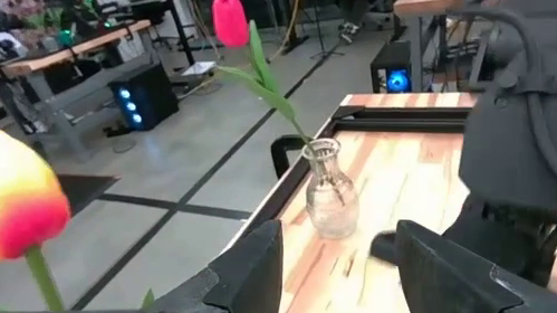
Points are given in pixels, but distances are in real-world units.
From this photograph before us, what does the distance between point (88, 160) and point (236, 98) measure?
1440 mm

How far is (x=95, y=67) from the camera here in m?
3.639

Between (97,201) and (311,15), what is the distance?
3.544 m

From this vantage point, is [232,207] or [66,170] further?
[66,170]

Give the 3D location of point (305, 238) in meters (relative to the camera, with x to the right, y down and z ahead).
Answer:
(0.039, 0.119, 0.515)

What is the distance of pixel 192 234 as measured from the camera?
1.988 meters

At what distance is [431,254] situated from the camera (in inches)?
3.08

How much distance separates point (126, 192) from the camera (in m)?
2.564

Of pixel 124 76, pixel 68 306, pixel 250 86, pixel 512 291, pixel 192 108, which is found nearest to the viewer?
pixel 512 291

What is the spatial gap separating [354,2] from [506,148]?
15.274ft

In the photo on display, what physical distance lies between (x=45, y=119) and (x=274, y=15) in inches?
115.99

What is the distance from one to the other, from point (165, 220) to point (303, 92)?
71.72 inches

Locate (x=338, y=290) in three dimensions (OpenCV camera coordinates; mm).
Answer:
(73, 161, 423)

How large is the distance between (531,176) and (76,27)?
12.576 ft

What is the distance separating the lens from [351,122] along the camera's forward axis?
2.504 ft

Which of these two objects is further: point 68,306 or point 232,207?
point 232,207

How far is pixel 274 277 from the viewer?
0.090m

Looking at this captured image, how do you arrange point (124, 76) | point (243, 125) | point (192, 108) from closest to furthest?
point (243, 125) → point (124, 76) → point (192, 108)

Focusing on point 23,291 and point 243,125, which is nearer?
point 23,291

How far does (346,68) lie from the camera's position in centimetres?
368.7

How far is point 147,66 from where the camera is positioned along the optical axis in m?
3.492

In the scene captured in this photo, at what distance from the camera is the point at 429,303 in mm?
79

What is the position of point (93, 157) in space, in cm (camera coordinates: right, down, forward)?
(-159.2, 1.0, 323.7)
